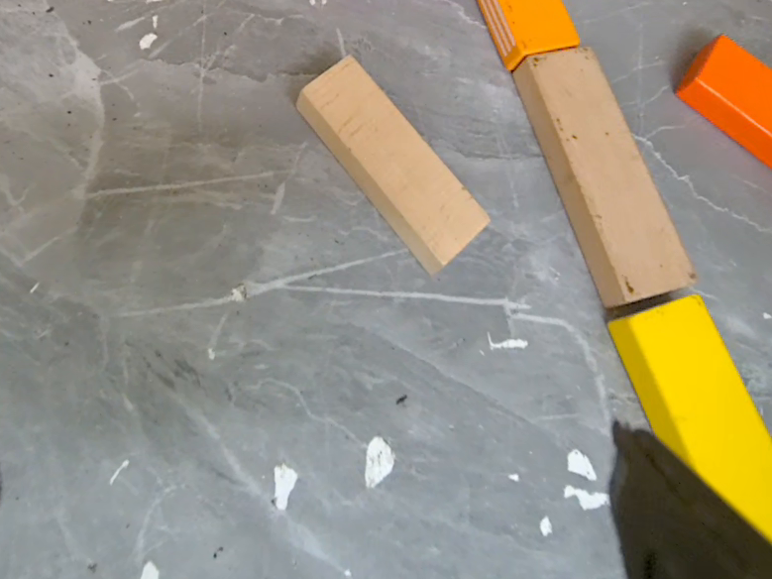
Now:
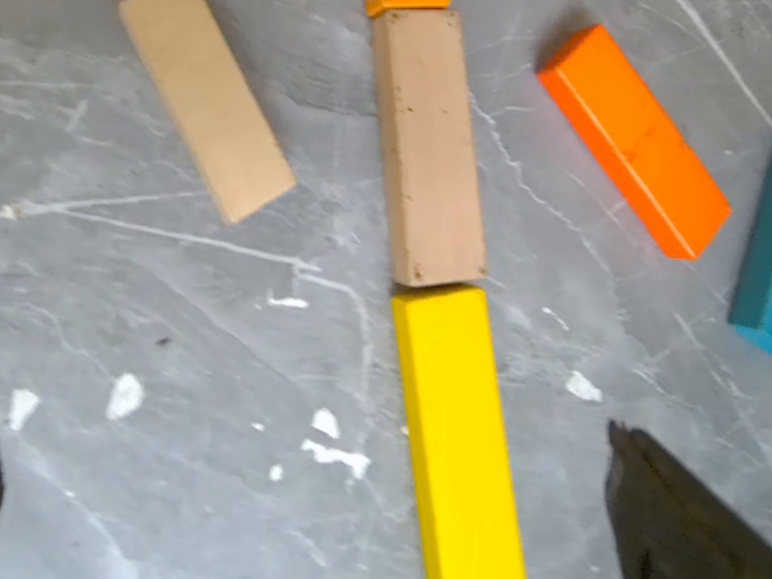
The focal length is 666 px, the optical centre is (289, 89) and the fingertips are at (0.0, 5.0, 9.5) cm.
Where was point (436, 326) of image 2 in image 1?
[665, 339]
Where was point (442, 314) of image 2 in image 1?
[667, 325]
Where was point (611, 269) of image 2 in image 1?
out of view
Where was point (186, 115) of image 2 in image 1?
[378, 174]
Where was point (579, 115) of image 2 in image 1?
[731, 119]
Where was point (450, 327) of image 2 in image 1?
[679, 338]
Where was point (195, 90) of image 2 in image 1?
[380, 150]
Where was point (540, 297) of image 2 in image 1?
[755, 304]
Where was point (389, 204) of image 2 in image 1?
[578, 232]
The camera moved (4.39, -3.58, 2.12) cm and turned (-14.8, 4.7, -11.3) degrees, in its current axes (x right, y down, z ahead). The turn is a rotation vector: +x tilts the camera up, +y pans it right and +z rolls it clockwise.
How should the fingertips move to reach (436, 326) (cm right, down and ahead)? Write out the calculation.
Same point in image 1: (665, 339)
Lens distortion: small
Without the rotation = (665, 339) rotated by (14.8, -4.7, 11.3) degrees = (540, 207)
Shift in y = 207 - 326 = -119 px
Pixels from centre = 207 - 89 = 118 px
Depth = (focal length * move down - pixels from centre * move ahead) / shift = (666 * (-3.58) - 118 * 2.12) / (-119) = (-2384.28 - 250.16) / (-119) = -2634.44 / (-119) = 22.1 cm
Right of the camera ~ 4.9 cm
Down from the camera ~ 7.4 cm
From the fingertips = (right, down, depth) - fingertips = (4.9, 7.4, 22.1) - (0.0, 5.0, 9.5) = (4.9, 2.4, 12.6) cm
Would the fingertips close on that exact spot? no
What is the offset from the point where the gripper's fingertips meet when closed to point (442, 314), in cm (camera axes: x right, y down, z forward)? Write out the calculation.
Same point in image 1: (667, 325)
Lens distortion: small
Without the rotation = (667, 325) rotated by (14.8, -4.7, 11.3) degrees = (545, 196)
Shift in y = 196 - 314 = -118 px
Pixels from centre = 196 - 89 = 107 px
Depth = (focal length * move down - pixels from centre * move ahead) / shift = (666 * (-3.58) - 107 * 2.12) / (-118) = (-2384.28 - 226.84) / (-118) = -2611.12 / (-118) = 22.1 cm
Right of the camera ~ 5.1 cm
Down from the camera ~ 7.0 cm
From the fingertips = (right, down, depth) - fingertips = (5.1, 7.0, 22.1) - (0.0, 5.0, 9.5) = (5.1, 2.0, 12.6) cm
Would the fingertips close on that exact spot? no
